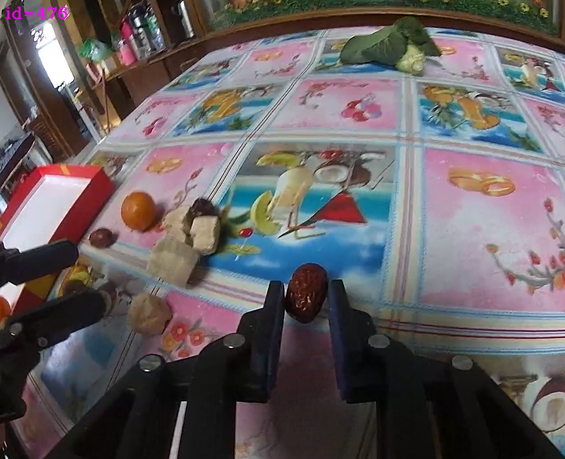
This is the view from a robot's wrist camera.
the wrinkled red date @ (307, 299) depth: 117 millimetres
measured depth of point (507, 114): 197 millimetres
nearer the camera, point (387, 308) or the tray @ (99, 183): Point (387, 308)
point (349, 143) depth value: 212 millimetres
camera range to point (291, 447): 94 millimetres
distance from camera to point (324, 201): 180 millimetres
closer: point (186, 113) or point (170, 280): Point (170, 280)
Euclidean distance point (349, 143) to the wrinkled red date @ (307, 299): 145 millimetres
